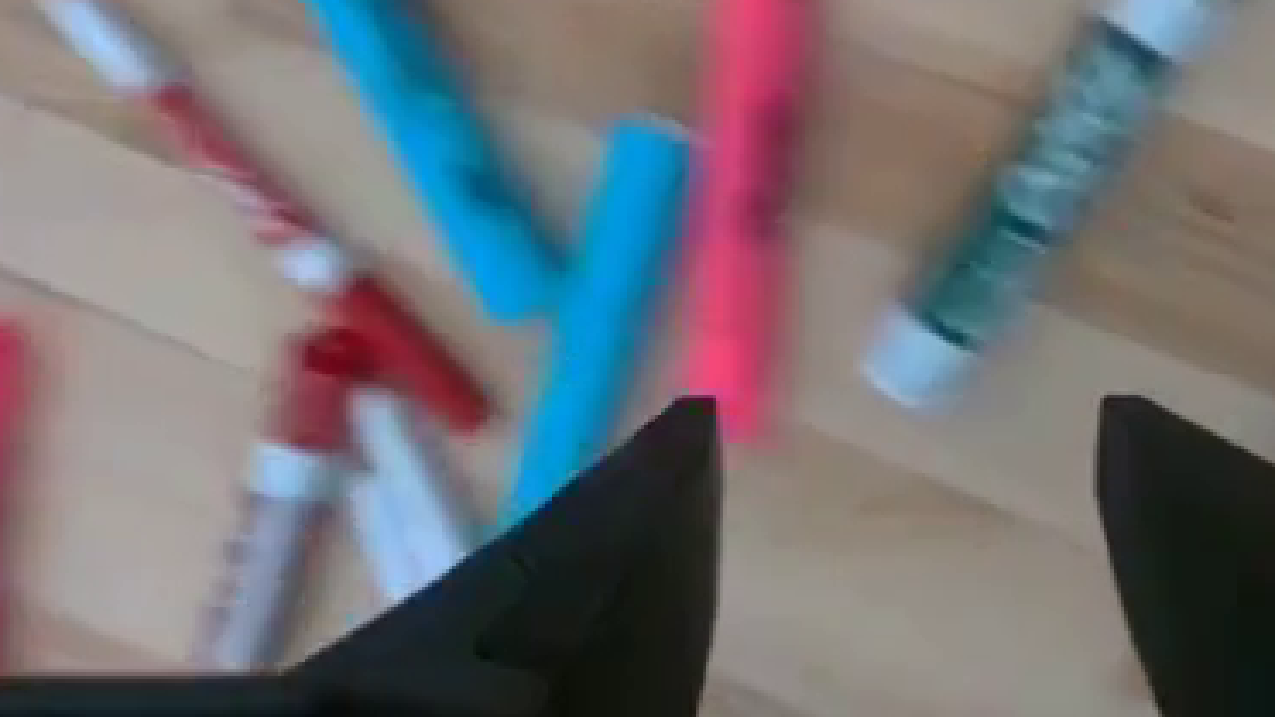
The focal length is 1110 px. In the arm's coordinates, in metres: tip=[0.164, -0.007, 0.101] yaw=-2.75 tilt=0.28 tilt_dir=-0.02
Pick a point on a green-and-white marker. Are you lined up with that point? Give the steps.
Green-and-white marker: pixel (1095, 118)
Where the gripper would land: (1002, 213)
Offset right in the image ≈ 0.016 m
Offset up in the image ≈ 0.017 m
Image right, in the arm's axes = (cos(yaw), sin(yaw)) = (cos(-2.75), sin(-2.75)) = (-0.924, -0.382)
Image up, in the arm's axes = (-sin(yaw), cos(yaw)) = (0.382, -0.924)
Move = offset right * image right + offset up * image up = 0.016 * (-0.924, -0.382) + 0.017 * (0.382, -0.924) = (-0.008, -0.022) m
Goal = tip + move = (0.164, -0.007) + (-0.008, -0.022) = (0.156, -0.029) m
Distance to move = sqrt((-0.008)^2 + (-0.022)^2) = 0.023 m
Lined up (within 0.02 m)? 0.023 >= 0.02, so no
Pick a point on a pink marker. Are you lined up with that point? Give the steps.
Pink marker: pixel (745, 101)
Where the gripper would land: (1002, 213)
Offset right in the image ≈ -0.050 m
Offset up in the image ≈ 0.018 m
Image right, in the arm's axes = (cos(yaw), sin(yaw)) = (cos(-2.75), sin(-2.75)) = (-0.924, -0.382)
Image up, in the arm's axes = (-sin(yaw), cos(yaw)) = (0.382, -0.924)
Move = offset right * image right + offset up * image up = -0.050 * (-0.924, -0.382) + 0.018 * (0.382, -0.924) = (0.053, 0.002) m
Goal = tip + move = (0.164, -0.007) + (0.053, 0.002) = (0.217, -0.005) m
Distance to move = sqrt(0.053^2 + 0.002^2) = 0.053 m
Lined up (within 0.02 m)? 0.053 >= 0.02, so no
